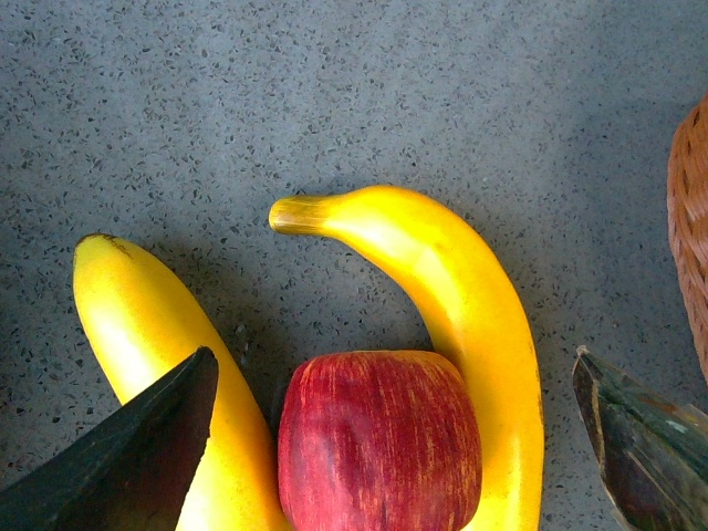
Prompt: lateral offset of the wicker basket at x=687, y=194 from the gripper fingers? Report lengths in millimeters. Positive means right.
Response: 166

Prompt: How far must you still advance to be level with the wicker basket? Report lengths in millimeters.
Response: 140

